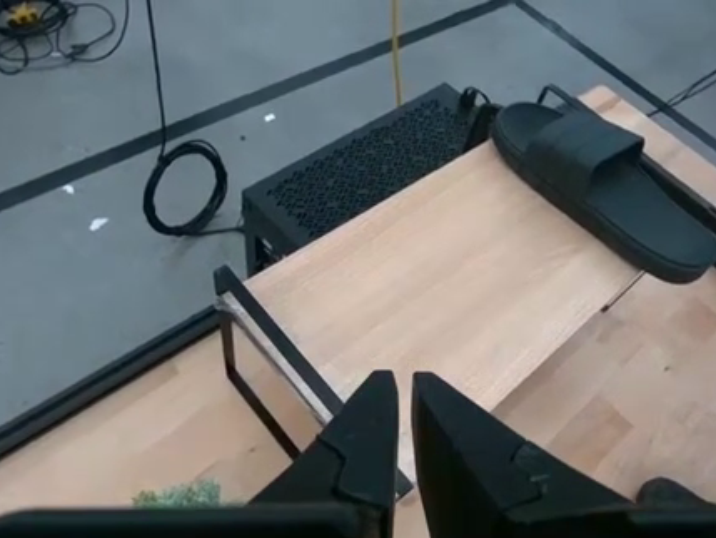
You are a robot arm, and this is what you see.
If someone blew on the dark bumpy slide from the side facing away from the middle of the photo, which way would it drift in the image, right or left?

left

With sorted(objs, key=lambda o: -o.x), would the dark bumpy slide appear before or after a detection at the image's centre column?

before

